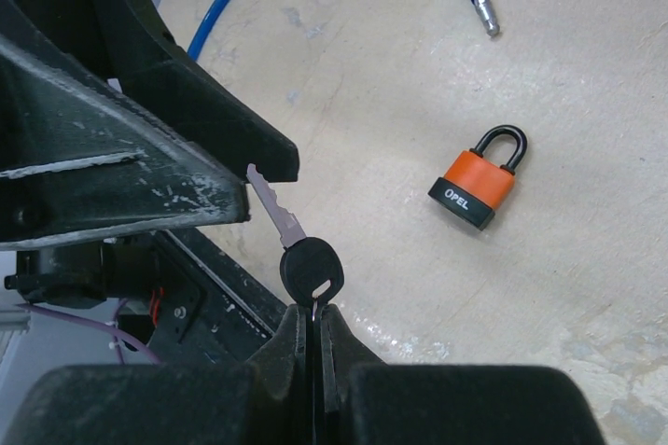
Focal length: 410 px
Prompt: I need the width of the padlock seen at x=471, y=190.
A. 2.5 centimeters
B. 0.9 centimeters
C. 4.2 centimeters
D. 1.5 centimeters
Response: C.

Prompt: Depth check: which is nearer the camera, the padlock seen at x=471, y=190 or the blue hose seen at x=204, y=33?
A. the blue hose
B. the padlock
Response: B.

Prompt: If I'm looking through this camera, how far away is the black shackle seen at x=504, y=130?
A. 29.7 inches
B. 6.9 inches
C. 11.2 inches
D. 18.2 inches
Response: C.

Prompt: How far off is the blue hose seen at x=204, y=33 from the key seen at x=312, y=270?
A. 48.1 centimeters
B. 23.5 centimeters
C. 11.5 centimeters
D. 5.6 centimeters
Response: A.

